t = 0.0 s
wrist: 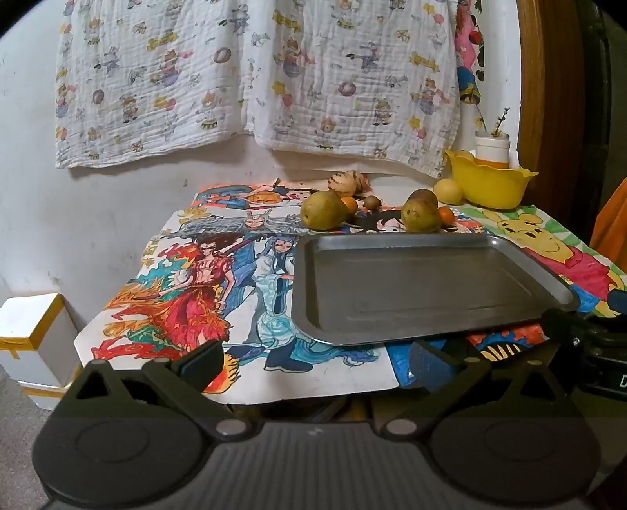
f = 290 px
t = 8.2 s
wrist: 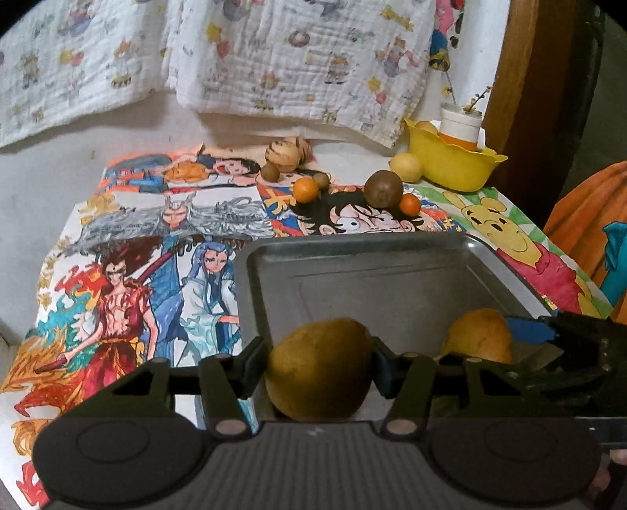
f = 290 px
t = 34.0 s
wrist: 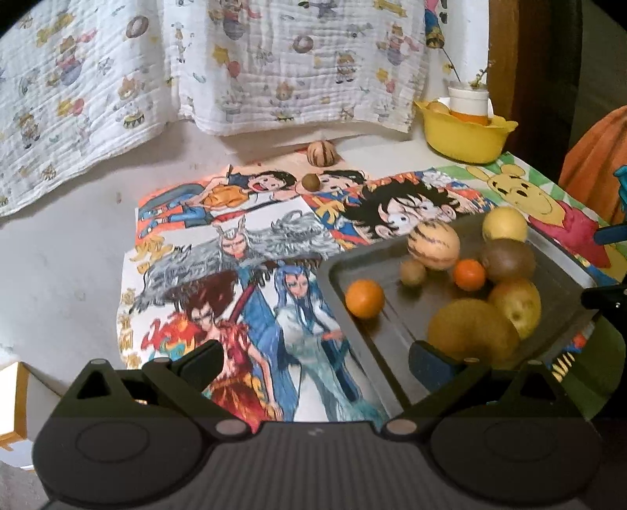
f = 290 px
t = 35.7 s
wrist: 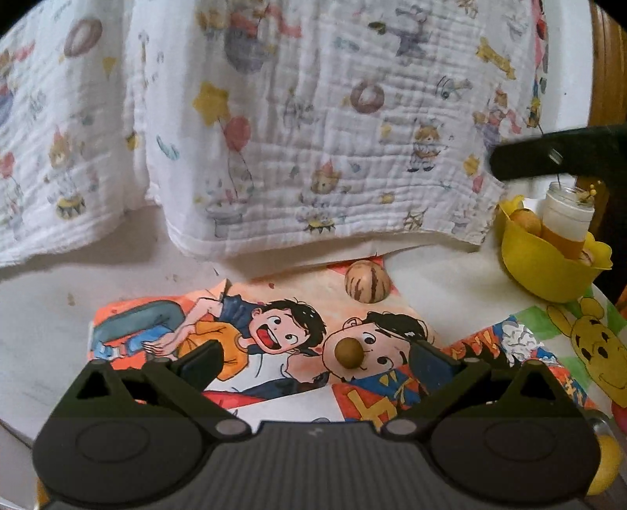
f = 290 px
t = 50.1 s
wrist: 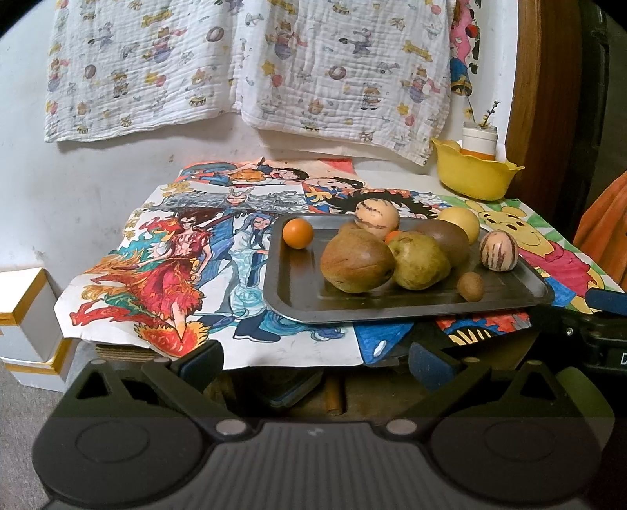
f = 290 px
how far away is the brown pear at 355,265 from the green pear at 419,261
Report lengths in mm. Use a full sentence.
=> The actual distance between the green pear at 419,261 and the brown pear at 355,265 is close to 58 mm.
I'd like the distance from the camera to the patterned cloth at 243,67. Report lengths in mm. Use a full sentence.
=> Measured from the camera, the patterned cloth at 243,67 is 434 mm away.
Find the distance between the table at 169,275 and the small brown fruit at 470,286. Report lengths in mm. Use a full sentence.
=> From the table at 169,275 to the small brown fruit at 470,286 it is 288 mm.
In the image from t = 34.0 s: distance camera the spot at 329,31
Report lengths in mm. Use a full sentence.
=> Looking through the camera, the spot at 329,31 is about 362 mm away.
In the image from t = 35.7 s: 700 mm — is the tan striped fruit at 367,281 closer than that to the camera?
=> Yes
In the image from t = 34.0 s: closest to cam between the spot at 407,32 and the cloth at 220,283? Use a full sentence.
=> Of the spot at 407,32 and the cloth at 220,283, the shallower in depth is the cloth at 220,283.
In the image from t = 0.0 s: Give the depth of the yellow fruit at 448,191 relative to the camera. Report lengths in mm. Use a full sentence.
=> Along the camera's viewing axis, the yellow fruit at 448,191 is 532 mm out.
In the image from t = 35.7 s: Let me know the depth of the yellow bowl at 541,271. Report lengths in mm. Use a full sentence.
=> The z-distance from the camera to the yellow bowl at 541,271 is 309 mm.
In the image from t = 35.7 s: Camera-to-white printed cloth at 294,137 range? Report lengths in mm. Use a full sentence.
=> In camera coordinates, the white printed cloth at 294,137 has a depth of 227 mm.
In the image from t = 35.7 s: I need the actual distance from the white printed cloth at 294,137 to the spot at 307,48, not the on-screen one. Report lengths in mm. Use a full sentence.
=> As the crow flies, the white printed cloth at 294,137 to the spot at 307,48 is 83 mm.
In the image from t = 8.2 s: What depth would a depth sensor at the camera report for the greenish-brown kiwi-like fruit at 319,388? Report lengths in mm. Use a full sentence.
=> The depth at the greenish-brown kiwi-like fruit at 319,388 is 109 mm.
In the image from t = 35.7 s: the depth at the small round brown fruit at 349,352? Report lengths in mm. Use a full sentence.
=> The distance between the camera and the small round brown fruit at 349,352 comes out to 255 mm.
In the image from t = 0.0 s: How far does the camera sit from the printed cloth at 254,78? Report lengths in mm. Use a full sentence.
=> The camera is separated from the printed cloth at 254,78 by 446 mm.
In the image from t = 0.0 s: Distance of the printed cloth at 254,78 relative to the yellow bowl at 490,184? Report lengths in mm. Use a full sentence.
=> distance from the yellow bowl at 490,184 to the printed cloth at 254,78 is roughly 500 mm
